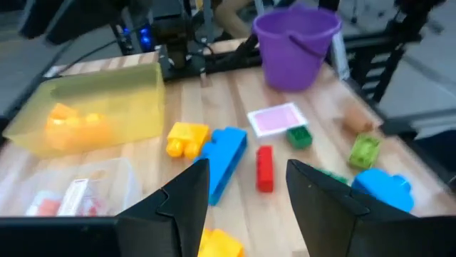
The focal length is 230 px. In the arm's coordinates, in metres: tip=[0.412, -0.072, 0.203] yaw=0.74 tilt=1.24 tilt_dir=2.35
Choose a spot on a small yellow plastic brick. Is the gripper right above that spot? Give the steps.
Small yellow plastic brick: at (221, 246)
Where the gripper would land: below the image
Gap right in the image: about -0.039 m
Gap up in the image: about 0.045 m
Image right, in the arm's axes = (cos(yaw), sin(yaw)) = (cos(0.74), sin(0.74)) = (0.738, 0.674)
Image up, in the arm's axes = (-sin(yaw), cos(yaw)) = (-0.674, 0.738)
Move = gap right * image right + gap up * image up = -0.039 * (0.738, 0.674) + 0.045 * (-0.674, 0.738) = (-0.059, 0.007) m
Target = tip + move = (0.412, -0.072) + (-0.059, 0.007) = (0.353, -0.065) m
Distance to move = sqrt((-0.059)^2 + 0.007^2) = 0.059 m
Lined up (within 0.02 m)? 0.059 >= 0.02, so no
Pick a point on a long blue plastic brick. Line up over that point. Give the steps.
Long blue plastic brick: at (224, 150)
Where the gripper would land: below the image
Gap right in the image: about -0.038 m
Gap up in the image: about 0.188 m
Image right, in the arm's axes = (cos(yaw), sin(yaw)) = (cos(0.74), sin(0.74)) = (0.738, 0.674)
Image up, in the arm's axes = (-sin(yaw), cos(yaw)) = (-0.674, 0.738)
Move = gap right * image right + gap up * image up = -0.038 * (0.738, 0.674) + 0.188 * (-0.674, 0.738) = (-0.155, 0.113) m
Target = tip + move = (0.412, -0.072) + (-0.155, 0.113) = (0.257, 0.041) m
Distance to move = sqrt((-0.155)^2 + 0.113^2) = 0.192 m
Lined up to begin with (within 0.02 m)? 0.192 >= 0.02, so no
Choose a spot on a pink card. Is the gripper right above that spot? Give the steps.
Pink card: at (271, 120)
Where the gripper would land: below the image
Gap right in the image: about 0.046 m
Gap up in the image: about 0.264 m
Image right, in the arm's axes = (cos(yaw), sin(yaw)) = (cos(0.74), sin(0.74)) = (0.738, 0.674)
Image up, in the arm's axes = (-sin(yaw), cos(yaw)) = (-0.674, 0.738)
Move = gap right * image right + gap up * image up = 0.046 * (0.738, 0.674) + 0.264 * (-0.674, 0.738) = (-0.144, 0.226) m
Target = tip + move = (0.412, -0.072) + (-0.144, 0.226) = (0.268, 0.154) m
Distance to move = sqrt((-0.144)^2 + 0.226^2) = 0.268 m
Lined up (within 0.02 m)? 0.268 >= 0.02, so no
